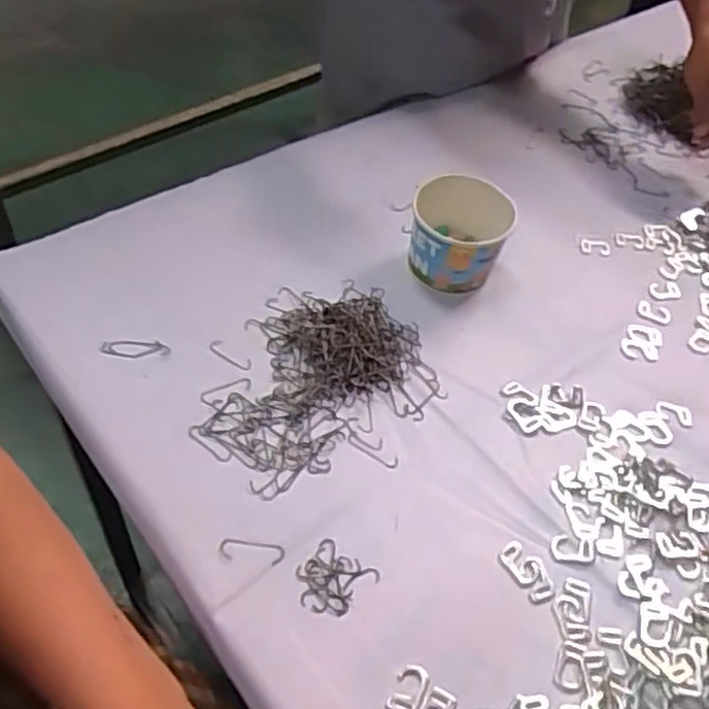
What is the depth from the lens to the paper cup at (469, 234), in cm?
66.2
